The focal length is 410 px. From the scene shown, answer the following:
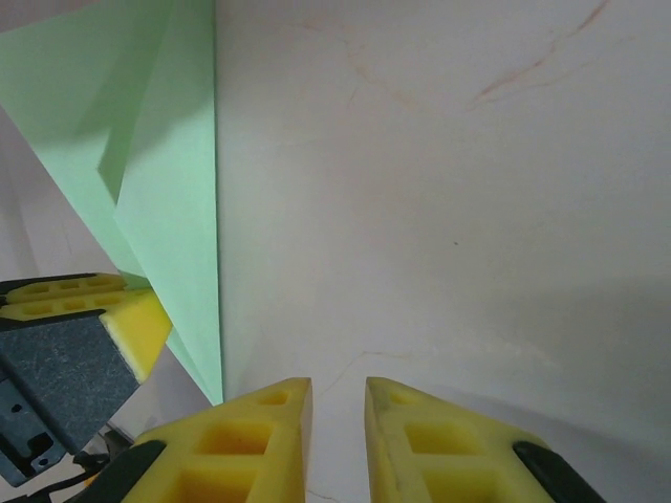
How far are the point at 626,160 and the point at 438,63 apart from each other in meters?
0.047

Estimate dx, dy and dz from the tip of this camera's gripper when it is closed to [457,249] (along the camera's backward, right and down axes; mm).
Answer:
(-15, 32, -34)

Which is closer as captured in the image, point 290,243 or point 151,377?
point 290,243

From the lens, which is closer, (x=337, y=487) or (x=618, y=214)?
(x=618, y=214)

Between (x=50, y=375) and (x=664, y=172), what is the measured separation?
0.626 feet

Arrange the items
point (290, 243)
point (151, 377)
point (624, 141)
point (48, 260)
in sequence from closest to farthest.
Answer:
point (624, 141), point (290, 243), point (151, 377), point (48, 260)

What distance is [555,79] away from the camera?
84 millimetres

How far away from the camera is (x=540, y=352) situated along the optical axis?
10.0cm

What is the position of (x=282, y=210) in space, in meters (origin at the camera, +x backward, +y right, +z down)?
(-0.156, -0.019, -0.016)

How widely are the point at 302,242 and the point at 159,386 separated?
0.725ft

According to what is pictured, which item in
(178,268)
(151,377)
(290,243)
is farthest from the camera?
(151,377)

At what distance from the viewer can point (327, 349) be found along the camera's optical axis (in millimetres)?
156

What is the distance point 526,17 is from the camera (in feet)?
0.280

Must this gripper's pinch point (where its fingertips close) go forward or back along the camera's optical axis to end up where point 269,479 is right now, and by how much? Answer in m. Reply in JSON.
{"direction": "back", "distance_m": 0.038}

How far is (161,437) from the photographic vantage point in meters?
0.065

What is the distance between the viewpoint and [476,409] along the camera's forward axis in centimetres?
11.6

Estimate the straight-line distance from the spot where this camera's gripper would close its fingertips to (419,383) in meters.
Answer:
0.044

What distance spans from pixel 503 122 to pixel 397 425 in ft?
0.229

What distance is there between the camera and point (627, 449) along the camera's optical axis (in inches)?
3.59

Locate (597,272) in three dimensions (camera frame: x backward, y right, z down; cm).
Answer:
(-8.7, 5.6, 0.5)

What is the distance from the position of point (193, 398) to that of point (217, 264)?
0.115 meters

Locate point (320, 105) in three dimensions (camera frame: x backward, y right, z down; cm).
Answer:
(-13.1, -0.4, -4.6)

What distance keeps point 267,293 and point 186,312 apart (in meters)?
0.046

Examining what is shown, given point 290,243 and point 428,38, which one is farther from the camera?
point 290,243

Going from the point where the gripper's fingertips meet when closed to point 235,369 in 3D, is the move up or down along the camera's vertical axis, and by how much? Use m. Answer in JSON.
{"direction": "down", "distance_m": 0.028}

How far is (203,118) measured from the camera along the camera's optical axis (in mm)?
171

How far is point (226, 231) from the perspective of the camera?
18.7 centimetres
